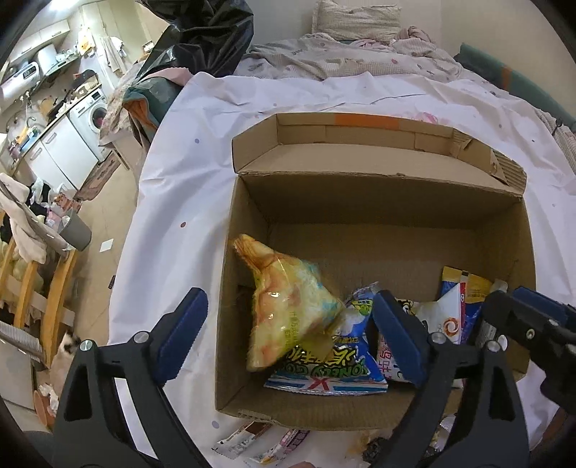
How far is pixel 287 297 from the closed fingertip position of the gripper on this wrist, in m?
0.006

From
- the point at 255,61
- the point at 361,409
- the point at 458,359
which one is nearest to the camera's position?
the point at 458,359

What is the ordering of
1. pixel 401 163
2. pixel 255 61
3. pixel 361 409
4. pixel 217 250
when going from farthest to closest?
pixel 255 61 → pixel 217 250 → pixel 401 163 → pixel 361 409

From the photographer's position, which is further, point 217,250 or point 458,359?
point 217,250

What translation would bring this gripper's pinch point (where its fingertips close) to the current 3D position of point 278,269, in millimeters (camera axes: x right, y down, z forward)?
(-7, -11, 8)

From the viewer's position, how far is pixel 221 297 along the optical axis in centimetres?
13.3

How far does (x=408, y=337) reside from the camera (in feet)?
0.225

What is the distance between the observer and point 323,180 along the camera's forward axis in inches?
6.27

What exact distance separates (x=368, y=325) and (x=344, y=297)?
55 mm

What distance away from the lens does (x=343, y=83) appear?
0.578m

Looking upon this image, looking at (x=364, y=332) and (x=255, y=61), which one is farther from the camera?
(x=255, y=61)

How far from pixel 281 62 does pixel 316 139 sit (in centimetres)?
63.3

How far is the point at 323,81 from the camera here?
0.611 meters

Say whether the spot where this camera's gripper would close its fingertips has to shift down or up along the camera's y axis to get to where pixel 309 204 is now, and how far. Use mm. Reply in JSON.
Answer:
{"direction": "up", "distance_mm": 59}

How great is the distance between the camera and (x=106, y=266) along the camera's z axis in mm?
929

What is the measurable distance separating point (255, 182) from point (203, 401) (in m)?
0.235

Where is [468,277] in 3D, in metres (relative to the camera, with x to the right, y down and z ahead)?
(0.199, 0.052, 0.182)

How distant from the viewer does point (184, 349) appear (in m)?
0.075

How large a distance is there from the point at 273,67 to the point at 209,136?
1.717 feet

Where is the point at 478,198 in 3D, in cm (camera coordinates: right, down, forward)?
(17.4, -2.9, 14.7)

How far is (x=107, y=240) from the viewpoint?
1038 mm

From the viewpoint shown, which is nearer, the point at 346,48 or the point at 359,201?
the point at 359,201

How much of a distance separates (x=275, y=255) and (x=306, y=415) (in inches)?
4.73

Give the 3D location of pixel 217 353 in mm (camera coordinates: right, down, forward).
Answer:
(-47, 79, 122)

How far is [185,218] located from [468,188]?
1.171 feet

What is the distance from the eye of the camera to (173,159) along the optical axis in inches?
13.09

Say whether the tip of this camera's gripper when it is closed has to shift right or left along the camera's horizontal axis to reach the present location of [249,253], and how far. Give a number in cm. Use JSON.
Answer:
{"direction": "left", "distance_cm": 2.6}
